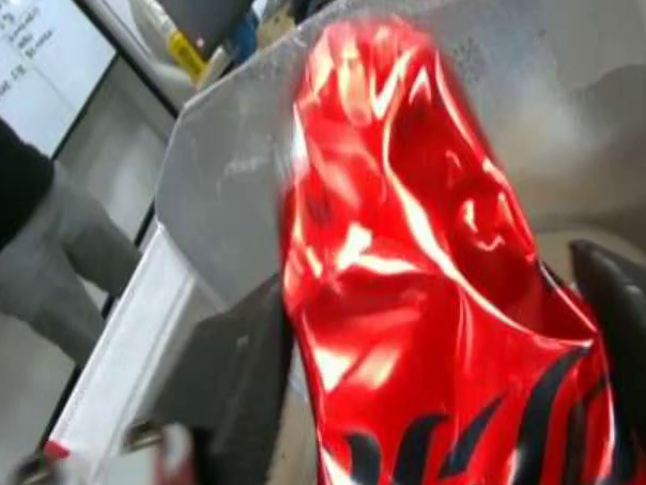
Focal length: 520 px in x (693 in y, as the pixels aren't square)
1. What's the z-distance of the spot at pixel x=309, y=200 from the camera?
12.7 cm.
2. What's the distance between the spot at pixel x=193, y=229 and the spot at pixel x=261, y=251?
4.7 cm.
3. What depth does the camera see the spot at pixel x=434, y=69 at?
13.1 cm.
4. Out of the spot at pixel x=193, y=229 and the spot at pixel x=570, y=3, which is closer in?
The spot at pixel x=570, y=3.
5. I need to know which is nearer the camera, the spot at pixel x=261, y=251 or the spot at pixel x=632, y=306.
The spot at pixel x=632, y=306.
